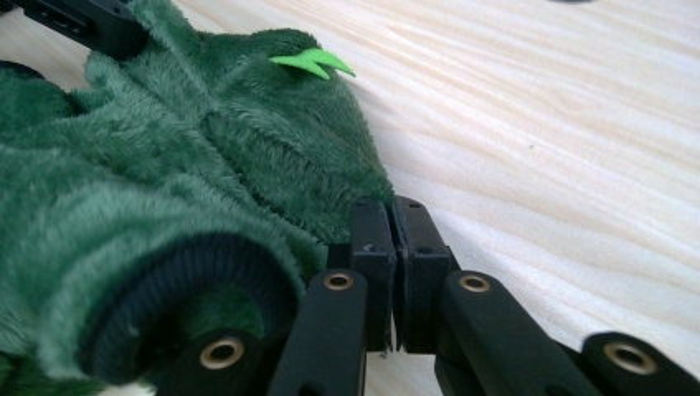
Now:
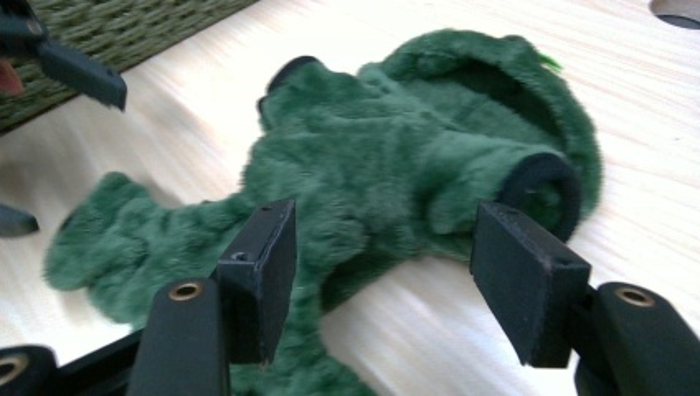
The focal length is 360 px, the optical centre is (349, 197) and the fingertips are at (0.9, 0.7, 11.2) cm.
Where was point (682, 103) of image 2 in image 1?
[542, 97]
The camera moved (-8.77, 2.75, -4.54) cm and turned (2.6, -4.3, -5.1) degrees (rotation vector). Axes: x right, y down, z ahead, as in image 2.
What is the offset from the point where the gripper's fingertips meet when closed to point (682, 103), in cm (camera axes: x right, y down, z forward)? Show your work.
Same point in image 1: (542, 97)
Lens distortion: small
With the camera's turn undone = (542, 97) rotated by (-2.6, 4.3, 5.1) degrees = (584, 130)
Parallax in x = 584 - 682 = -98 px
Pixels from centre = 584 - 349 = 235 px
Depth = (focal length × move right - pixels from centre × move ahead) / parallax = (360 × (-8.77) - 235 × (-4.54)) / (-98) = (-3157.2 - (-1066.9)) / (-98) = -2090.3 / (-98) = 21.3 cm
Right of the camera ≈ 19.9 cm
Down from the camera ≈ -5.7 cm
From the fingertips = (right, down, depth) - fingertips = (19.9, -5.7, 21.3) - (0.9, 0.7, 11.2) = (19.0, -6.4, 10.1) cm
Would the fingertips close on that exact spot? no
